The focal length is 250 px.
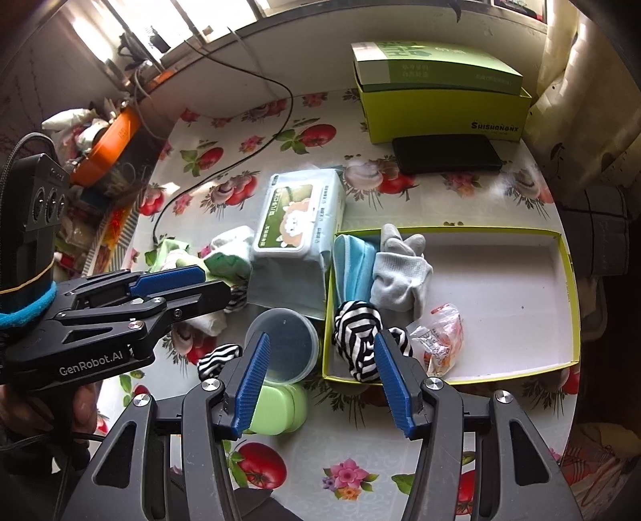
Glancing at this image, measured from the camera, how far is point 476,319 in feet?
0.71

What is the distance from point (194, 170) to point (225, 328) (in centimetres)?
37.6

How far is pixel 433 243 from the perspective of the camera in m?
0.26

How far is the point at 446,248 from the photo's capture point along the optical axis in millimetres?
254

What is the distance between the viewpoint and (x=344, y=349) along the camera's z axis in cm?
21.5

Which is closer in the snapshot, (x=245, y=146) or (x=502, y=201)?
(x=502, y=201)

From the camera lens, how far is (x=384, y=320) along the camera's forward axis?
0.740 ft

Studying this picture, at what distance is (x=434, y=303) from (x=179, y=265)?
12.44 inches

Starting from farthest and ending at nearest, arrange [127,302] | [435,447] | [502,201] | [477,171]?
[477,171], [502,201], [127,302], [435,447]

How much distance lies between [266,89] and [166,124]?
1.043 ft

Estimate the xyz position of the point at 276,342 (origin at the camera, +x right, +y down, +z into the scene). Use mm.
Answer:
(-40, 64, 218)

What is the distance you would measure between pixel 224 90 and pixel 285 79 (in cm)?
15.0

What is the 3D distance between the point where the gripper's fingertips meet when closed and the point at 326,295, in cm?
11.7

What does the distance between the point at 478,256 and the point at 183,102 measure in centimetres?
69.7

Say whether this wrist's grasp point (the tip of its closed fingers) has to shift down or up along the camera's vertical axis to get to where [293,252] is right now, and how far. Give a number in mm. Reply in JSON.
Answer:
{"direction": "up", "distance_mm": 56}

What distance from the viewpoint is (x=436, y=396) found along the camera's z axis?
0.218 feet

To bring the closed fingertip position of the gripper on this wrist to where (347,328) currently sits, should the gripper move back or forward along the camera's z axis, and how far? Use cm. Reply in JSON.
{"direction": "forward", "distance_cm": 7.6}

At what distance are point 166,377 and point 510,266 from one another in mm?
497

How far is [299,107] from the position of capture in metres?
0.45

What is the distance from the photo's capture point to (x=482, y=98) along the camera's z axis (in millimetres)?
226

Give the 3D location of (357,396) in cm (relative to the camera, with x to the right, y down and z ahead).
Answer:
(3.9, 12.9, 23.1)

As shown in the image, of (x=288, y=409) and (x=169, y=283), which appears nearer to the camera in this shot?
(x=169, y=283)

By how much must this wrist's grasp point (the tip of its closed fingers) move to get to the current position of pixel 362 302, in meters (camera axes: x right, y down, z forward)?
(0.039, -0.009, 0.096)

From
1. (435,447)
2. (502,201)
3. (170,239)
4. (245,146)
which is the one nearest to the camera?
(435,447)

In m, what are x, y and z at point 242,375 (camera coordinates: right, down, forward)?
(-0.028, 0.037, 0.080)

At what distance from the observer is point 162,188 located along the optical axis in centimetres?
45.0

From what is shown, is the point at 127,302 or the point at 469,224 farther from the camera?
the point at 469,224
